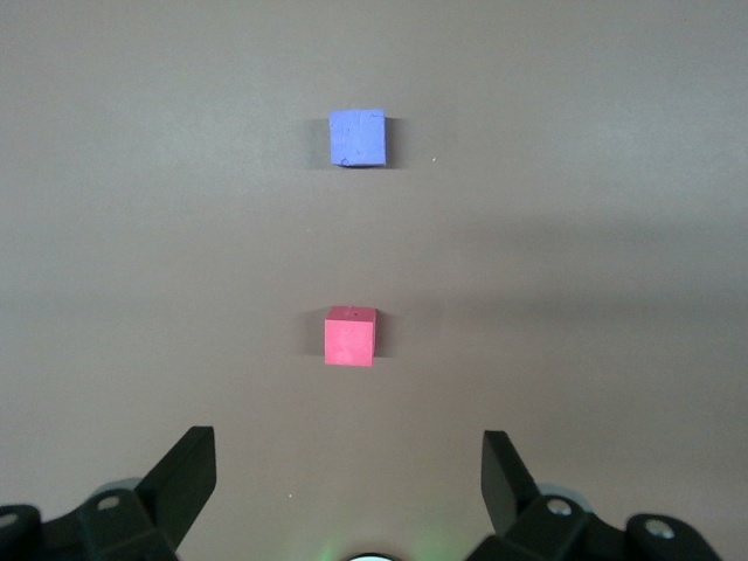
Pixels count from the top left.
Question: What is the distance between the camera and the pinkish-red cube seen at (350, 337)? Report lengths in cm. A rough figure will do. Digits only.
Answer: 56

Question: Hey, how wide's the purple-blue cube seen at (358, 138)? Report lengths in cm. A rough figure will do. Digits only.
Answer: 6

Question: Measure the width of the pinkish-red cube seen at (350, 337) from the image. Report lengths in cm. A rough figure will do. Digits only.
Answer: 6

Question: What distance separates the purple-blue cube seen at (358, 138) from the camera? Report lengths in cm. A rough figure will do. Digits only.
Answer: 50

